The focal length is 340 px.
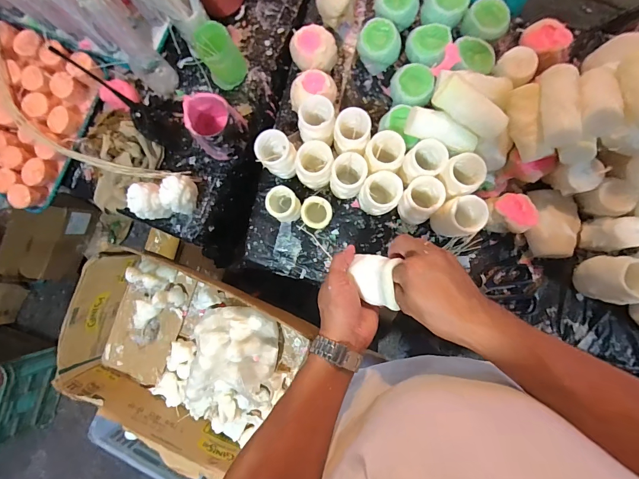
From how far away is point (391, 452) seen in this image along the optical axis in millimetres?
297

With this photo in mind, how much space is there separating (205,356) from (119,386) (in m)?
0.28

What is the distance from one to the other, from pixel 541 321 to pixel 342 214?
0.42 meters

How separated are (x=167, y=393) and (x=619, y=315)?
37.13 inches

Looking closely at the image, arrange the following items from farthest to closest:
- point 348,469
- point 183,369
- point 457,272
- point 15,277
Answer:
point 15,277 → point 183,369 → point 457,272 → point 348,469

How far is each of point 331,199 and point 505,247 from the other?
0.34 meters

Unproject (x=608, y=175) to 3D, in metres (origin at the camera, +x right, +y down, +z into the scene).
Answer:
(0.455, -0.102, 0.536)

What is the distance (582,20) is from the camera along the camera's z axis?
1256 millimetres

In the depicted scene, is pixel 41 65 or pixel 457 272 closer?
pixel 457 272

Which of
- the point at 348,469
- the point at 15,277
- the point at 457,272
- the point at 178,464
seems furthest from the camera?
the point at 15,277

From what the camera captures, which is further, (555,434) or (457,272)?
(457,272)

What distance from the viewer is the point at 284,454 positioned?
1.196 feet

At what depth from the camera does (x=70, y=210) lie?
1353 mm

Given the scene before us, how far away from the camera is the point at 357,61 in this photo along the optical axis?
0.69 m

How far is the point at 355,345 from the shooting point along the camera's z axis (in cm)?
41.9

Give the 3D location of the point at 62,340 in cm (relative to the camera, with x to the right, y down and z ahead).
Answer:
(-54.9, 21.6, 72.4)

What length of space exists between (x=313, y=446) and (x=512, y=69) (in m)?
0.65

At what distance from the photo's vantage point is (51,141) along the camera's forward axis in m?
0.68

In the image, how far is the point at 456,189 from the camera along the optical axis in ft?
1.87

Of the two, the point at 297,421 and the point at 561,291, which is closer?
the point at 297,421

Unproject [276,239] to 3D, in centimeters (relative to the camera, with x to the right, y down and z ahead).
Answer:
(-8.7, -0.1, 68.1)

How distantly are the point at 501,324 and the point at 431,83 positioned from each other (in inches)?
17.92

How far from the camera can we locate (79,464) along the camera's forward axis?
5.160 feet
